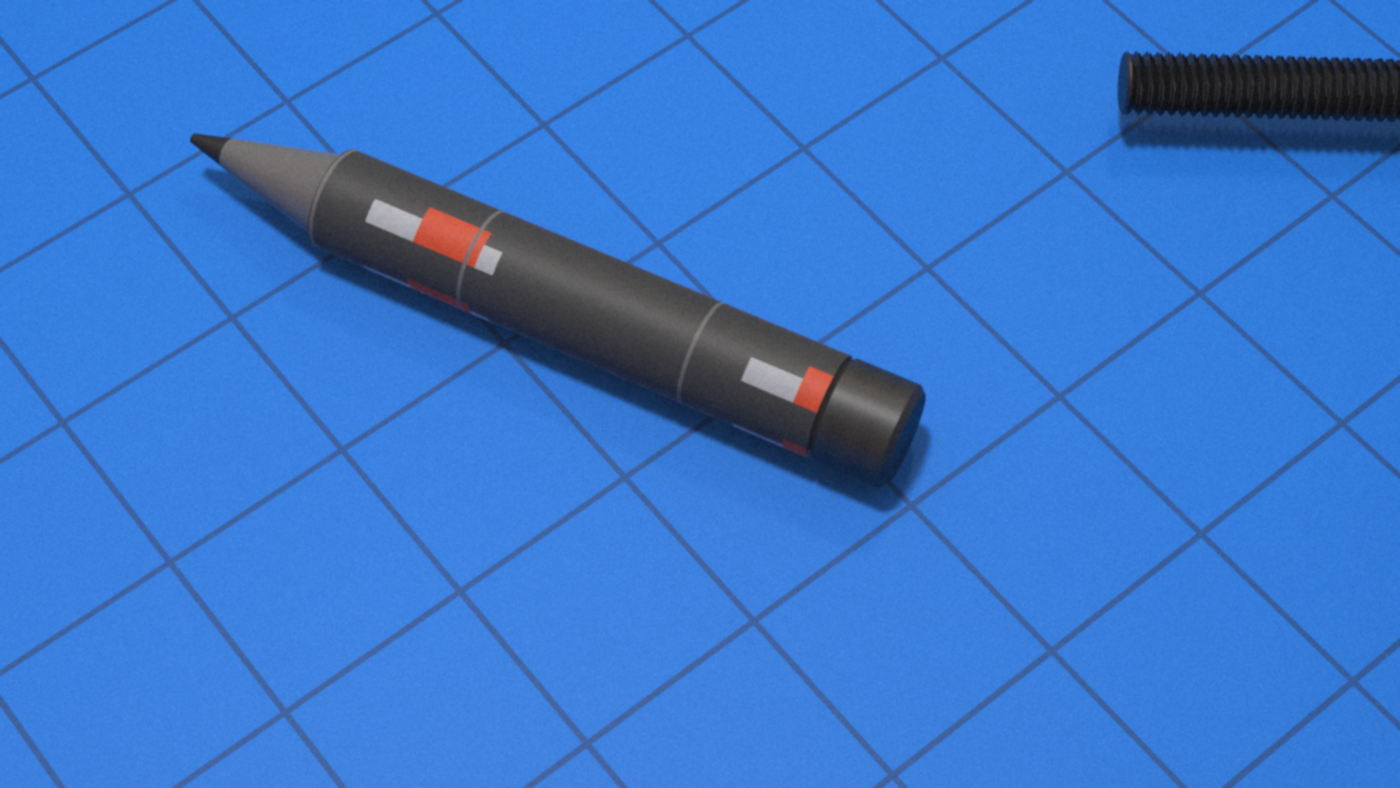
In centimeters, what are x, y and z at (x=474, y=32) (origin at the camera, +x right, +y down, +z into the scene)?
(-3.6, -5.8, 37.1)

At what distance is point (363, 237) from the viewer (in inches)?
13.19

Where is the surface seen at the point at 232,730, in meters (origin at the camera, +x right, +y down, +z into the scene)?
(-0.062, 0.045, 0.308)

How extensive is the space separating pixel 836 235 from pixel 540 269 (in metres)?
0.049

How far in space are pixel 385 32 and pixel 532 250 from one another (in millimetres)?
62

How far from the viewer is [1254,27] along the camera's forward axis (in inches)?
14.66

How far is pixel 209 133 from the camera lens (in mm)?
360

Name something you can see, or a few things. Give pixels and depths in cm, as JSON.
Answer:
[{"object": "bolt", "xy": [1259, 86], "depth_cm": 35.0}]

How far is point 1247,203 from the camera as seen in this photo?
1.162 feet

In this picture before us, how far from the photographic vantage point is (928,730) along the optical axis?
309 mm

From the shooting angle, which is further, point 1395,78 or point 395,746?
point 1395,78

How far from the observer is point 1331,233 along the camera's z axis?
0.351 meters

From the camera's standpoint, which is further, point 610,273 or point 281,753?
point 610,273

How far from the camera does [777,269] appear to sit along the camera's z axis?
0.347m

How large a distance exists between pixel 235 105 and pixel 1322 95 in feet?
0.552

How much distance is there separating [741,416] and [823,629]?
0.105ft

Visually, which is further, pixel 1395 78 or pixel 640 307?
pixel 1395 78

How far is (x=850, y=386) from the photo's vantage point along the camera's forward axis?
31.8cm
